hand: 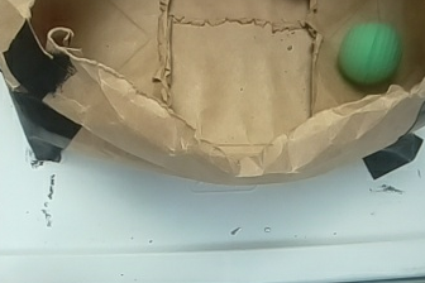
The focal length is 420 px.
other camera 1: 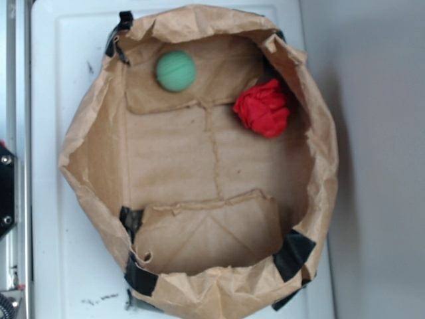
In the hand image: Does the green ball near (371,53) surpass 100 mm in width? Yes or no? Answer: No.
